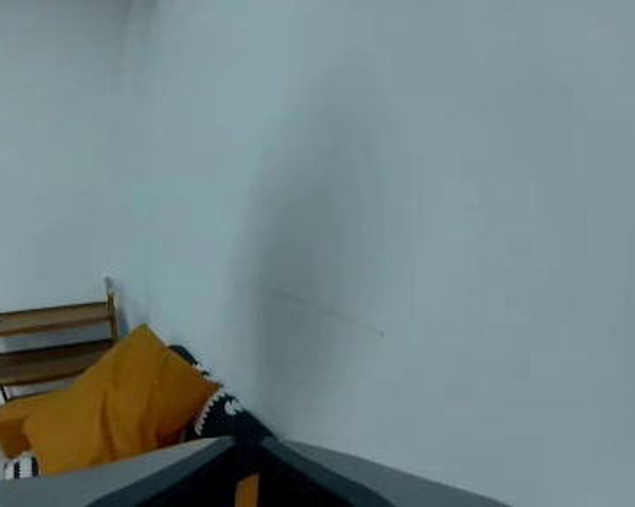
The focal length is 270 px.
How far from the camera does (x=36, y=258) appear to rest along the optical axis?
0.825 m

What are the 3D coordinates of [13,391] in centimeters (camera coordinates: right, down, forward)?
(-151.6, 62.1, 67.3)

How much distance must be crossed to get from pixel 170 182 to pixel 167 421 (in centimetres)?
70.4

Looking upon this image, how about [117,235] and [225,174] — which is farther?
[117,235]

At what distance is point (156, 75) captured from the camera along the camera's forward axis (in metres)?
0.884

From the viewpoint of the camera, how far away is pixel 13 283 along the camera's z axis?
2.419 feet

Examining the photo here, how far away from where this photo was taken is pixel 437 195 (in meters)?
0.294

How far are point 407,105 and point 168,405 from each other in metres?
0.708

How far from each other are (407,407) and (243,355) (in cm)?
35.7

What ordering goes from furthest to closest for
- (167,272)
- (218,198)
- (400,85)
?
1. (167,272)
2. (218,198)
3. (400,85)

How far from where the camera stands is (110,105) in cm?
105.0

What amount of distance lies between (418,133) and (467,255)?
0.143 m

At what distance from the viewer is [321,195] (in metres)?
0.398

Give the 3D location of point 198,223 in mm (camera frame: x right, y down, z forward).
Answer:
(-295, -86, 645)

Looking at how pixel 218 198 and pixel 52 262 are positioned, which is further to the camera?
pixel 52 262

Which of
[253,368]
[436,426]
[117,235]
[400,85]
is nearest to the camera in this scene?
[436,426]

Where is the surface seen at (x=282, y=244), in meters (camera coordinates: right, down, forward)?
(-0.058, -0.016, 0.448)

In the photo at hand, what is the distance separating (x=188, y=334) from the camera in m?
0.721

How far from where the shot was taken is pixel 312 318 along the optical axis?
1.316 feet

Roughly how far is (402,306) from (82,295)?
4.670 feet

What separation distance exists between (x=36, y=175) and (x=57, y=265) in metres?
0.447

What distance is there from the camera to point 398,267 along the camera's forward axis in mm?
320
